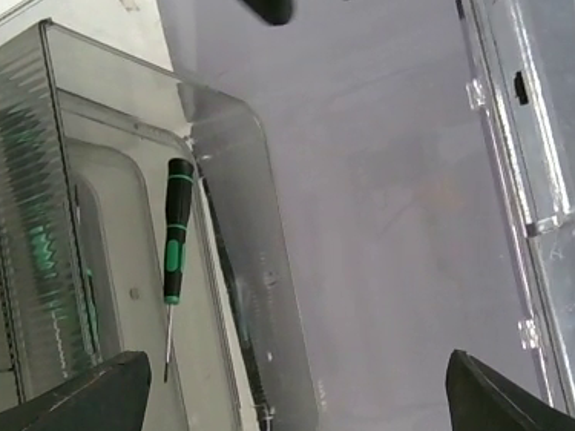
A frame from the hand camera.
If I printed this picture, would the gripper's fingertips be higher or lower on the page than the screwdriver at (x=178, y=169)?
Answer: lower
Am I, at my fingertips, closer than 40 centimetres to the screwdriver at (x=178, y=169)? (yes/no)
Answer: yes
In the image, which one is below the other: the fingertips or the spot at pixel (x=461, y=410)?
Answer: the spot at pixel (x=461, y=410)
